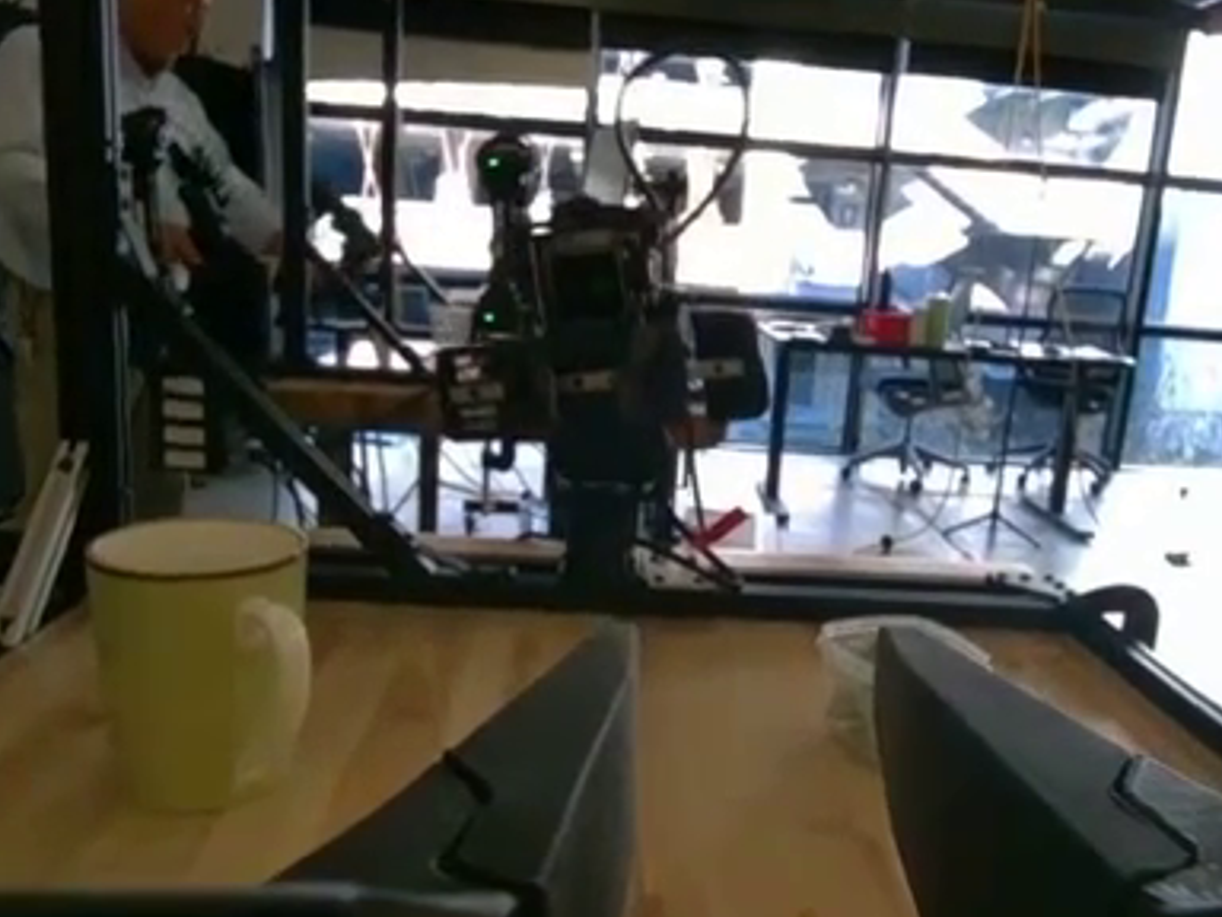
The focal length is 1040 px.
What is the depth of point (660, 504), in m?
0.783
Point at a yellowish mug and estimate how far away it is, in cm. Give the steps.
Position in the image: (195, 581)
Edges: (194, 522), (210, 811)
Span in pixels = √((210 - 194)² + (811 - 522)²) = 289 px
Actual span ≈ 13.3 cm
Distance from the camera = focal length × actual span / span in pixels = 1040 × 13.3 / 289 = 47.9 cm
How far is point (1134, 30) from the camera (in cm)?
435.9
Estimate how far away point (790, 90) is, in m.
4.269
